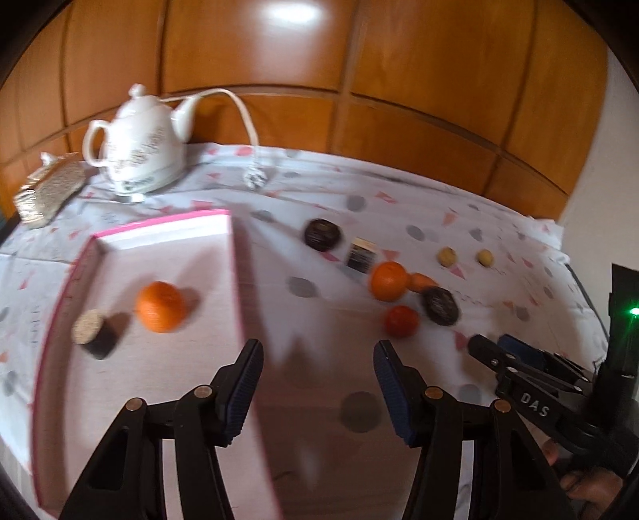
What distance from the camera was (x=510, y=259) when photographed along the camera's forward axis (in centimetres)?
35.5

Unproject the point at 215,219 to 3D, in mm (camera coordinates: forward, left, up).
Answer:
(250, 112, 66)

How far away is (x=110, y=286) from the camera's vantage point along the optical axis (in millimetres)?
188

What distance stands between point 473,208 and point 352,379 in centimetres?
48.2

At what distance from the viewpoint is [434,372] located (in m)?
0.184

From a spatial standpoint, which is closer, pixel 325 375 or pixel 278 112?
pixel 325 375

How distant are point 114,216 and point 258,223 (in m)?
0.231

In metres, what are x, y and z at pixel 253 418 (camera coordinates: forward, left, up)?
(0.138, 0.042, -0.091)

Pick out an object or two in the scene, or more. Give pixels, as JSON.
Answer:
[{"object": "pink tray", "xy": [231, 281]}]

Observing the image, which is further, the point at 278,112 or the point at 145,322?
the point at 278,112

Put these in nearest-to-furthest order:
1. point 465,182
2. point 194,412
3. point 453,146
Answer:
point 194,412 < point 453,146 < point 465,182

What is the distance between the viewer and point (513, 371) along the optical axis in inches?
4.11

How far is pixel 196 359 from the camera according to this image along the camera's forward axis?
159 mm

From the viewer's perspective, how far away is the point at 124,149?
246 mm

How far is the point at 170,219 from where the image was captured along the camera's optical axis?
0.236m

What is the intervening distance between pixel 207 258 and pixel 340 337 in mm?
153

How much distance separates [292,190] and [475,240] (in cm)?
32.2

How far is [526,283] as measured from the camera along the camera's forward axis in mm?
313
